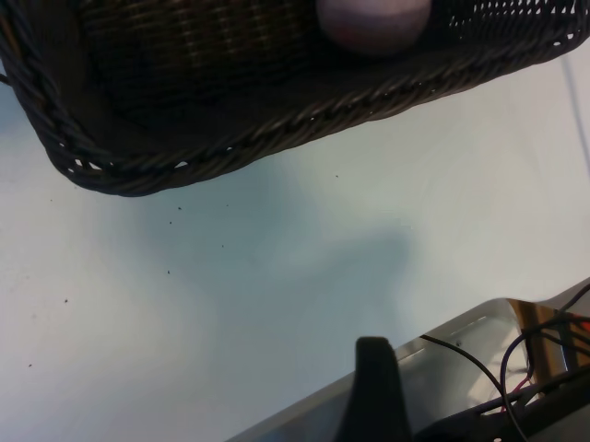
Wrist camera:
How far away does the point at (x=146, y=242) sit from the point where this was shot? Answer in a sentence.
The z-distance from the camera to the point at (x=146, y=242) is 28.9cm.
Which one's further back, the point at (x=121, y=418) or the point at (x=242, y=126)? Answer in a sentence.
Seen from the camera, of the point at (x=121, y=418) and the point at (x=242, y=126) the further one is the point at (x=121, y=418).
Distance from camera to the point at (x=57, y=341): does it exceed 52cm? True or false?
false
Quick check: how far is the point at (x=121, y=418) from the point at (x=146, y=242)? Answer in a sentence.
Between the point at (x=121, y=418) and the point at (x=146, y=242), the distance is 10.6cm.
The point at (x=185, y=211) is how far from the camera? Answer in a sentence.
The distance between the lens and the point at (x=185, y=211) is 29.6cm.
The point at (x=243, y=385): more than 20cm from the lens or not? True or false?
true
Determine whether the point at (x=99, y=277) is positioned at a distance of less than 50cm from the camera. True or false?
true
